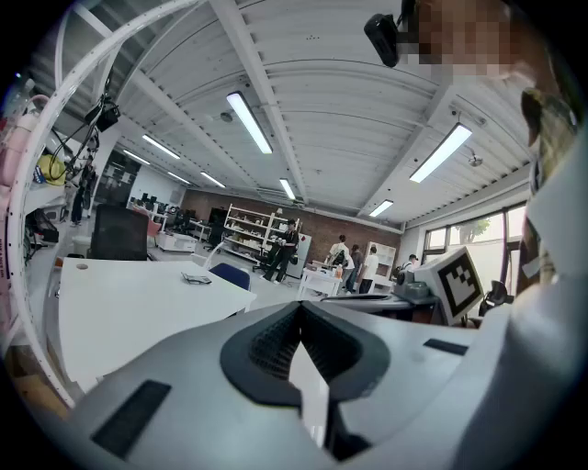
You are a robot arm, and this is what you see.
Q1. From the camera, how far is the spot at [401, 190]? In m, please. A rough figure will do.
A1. 2.6 m

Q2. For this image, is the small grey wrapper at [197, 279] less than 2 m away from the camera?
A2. yes

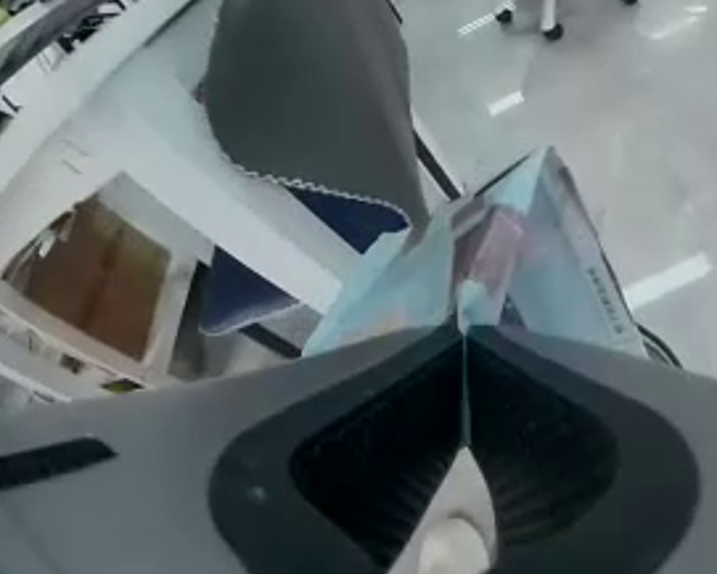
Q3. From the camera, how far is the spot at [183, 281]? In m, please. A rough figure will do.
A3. 1.3 m

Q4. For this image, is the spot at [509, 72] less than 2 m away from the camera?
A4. yes

